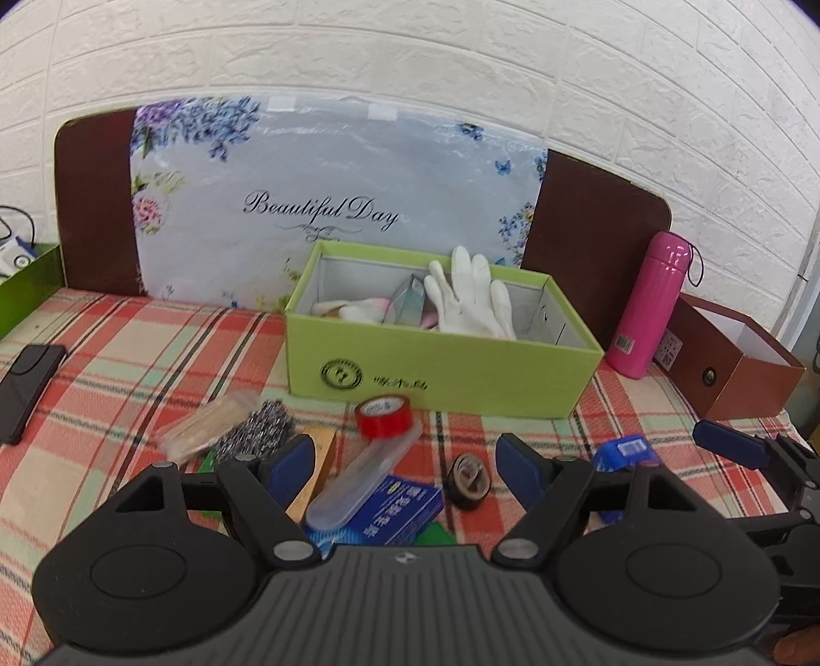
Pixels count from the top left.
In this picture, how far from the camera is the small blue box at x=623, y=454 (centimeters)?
Around 27 centimeters
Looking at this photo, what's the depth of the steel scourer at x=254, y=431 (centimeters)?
Around 22 centimeters
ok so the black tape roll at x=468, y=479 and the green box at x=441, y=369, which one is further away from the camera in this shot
The green box
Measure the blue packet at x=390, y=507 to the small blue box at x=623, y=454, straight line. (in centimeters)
Around 20 centimeters
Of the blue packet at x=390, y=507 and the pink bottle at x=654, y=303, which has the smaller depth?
The blue packet
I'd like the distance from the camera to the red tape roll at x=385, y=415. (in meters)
Around 0.30 meters
